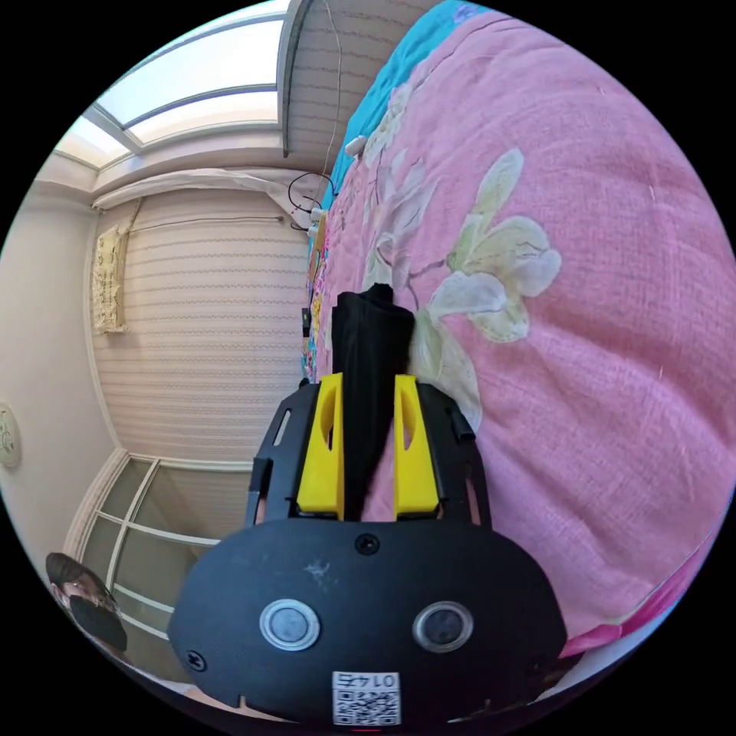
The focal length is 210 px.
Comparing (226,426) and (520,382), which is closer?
(520,382)

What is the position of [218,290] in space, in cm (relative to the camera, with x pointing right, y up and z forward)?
(-122.7, 68.5, 141.6)

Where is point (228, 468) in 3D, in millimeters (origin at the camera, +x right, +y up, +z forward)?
(-1552, -1011, 1924)

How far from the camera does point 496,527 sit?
0.235ft

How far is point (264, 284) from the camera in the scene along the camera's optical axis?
152.6 cm

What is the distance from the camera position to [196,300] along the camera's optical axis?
1.371 m

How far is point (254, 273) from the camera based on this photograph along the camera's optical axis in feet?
4.817

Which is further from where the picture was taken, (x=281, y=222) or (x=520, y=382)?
(x=281, y=222)

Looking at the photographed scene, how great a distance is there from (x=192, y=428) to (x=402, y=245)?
245.3 centimetres

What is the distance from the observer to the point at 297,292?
64.35 inches

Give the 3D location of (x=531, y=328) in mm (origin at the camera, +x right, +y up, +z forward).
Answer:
(56, 16, 61)

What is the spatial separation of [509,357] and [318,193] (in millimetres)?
1786

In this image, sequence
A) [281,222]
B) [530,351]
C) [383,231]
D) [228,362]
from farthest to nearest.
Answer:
[228,362]
[281,222]
[383,231]
[530,351]

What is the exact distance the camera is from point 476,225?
0.076 meters

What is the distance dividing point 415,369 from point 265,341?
1819mm

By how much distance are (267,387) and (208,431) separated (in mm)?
822

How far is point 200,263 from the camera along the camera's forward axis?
1.277m

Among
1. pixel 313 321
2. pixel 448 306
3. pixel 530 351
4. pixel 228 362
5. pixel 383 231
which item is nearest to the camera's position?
pixel 530 351

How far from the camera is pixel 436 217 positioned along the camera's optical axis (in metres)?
0.108

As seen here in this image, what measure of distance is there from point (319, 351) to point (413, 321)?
1.783 feet

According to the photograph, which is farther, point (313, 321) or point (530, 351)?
point (313, 321)

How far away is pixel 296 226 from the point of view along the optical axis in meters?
1.423

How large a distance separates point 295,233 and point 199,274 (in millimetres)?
860
